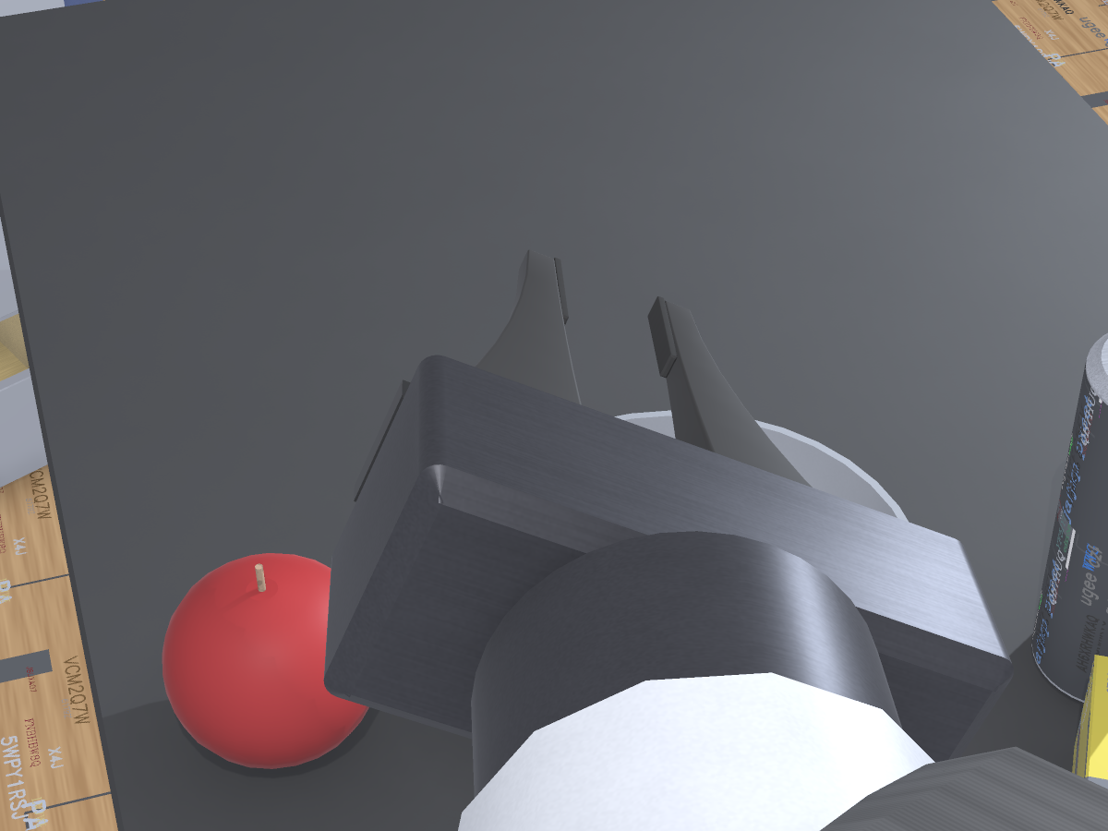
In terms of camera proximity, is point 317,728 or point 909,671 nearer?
point 909,671

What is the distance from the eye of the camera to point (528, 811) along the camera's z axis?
255 mm

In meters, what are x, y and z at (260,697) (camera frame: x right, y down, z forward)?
(-0.093, 0.089, 0.670)

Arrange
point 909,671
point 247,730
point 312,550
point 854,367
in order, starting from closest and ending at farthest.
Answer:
point 909,671, point 247,730, point 312,550, point 854,367

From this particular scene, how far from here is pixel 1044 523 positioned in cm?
79.8

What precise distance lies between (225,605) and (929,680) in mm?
396

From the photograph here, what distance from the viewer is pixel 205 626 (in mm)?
678

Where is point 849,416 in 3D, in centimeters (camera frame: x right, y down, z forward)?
(11.8, 0.1, 84.6)

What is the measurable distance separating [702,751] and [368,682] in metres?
0.08

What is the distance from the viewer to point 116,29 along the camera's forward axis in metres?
1.08

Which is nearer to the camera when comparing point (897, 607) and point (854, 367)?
point (897, 607)

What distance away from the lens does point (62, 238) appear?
945 mm

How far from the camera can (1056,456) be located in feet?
2.71

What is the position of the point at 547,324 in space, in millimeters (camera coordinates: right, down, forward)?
(-1, -17, 401)

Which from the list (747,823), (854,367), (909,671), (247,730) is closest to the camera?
(747,823)

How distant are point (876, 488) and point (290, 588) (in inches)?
8.36

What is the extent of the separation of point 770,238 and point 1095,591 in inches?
11.52

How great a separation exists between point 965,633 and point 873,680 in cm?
4.0

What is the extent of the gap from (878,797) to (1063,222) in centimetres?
73.9

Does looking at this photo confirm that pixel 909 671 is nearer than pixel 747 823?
No

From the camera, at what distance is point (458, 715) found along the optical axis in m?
0.32

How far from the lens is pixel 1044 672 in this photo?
733 millimetres

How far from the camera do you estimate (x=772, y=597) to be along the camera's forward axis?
0.29 m
